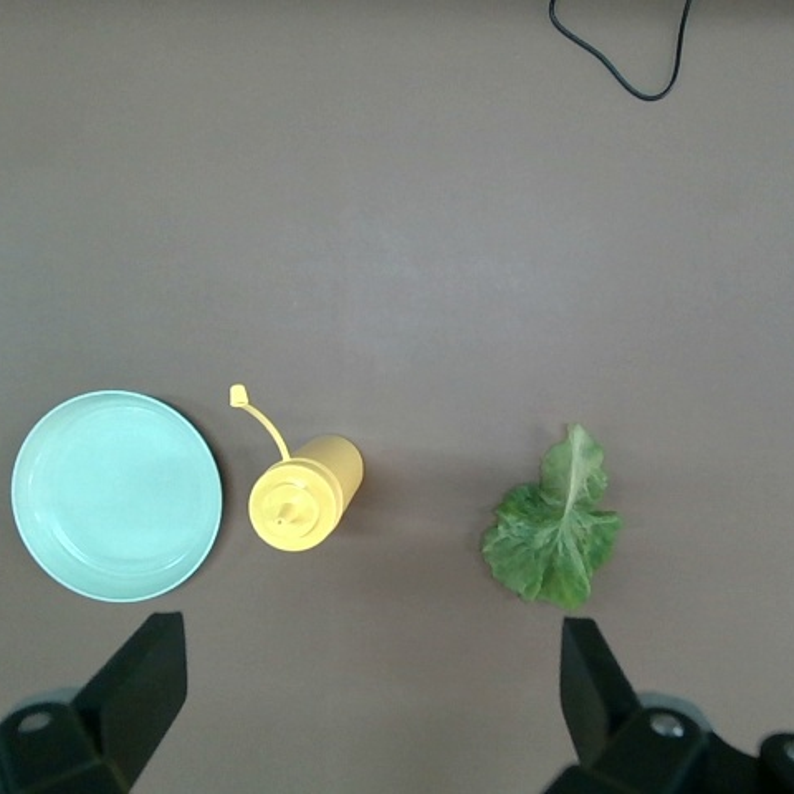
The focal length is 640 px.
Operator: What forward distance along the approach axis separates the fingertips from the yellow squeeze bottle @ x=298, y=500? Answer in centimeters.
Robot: 26.9cm.
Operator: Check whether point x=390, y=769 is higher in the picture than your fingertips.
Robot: No.
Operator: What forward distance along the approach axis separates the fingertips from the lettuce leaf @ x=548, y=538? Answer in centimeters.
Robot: 40.9cm.
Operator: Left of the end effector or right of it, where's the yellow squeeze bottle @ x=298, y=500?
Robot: Left.
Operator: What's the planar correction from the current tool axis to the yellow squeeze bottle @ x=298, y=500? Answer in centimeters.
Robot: Left by 7.1cm, down by 4.0cm.
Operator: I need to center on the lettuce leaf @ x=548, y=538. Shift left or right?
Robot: Right.
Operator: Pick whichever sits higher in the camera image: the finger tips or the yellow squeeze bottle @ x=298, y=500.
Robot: The yellow squeeze bottle @ x=298, y=500.
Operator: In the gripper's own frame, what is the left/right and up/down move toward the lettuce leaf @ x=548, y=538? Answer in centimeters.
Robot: Right by 13.0cm, down by 11.5cm.
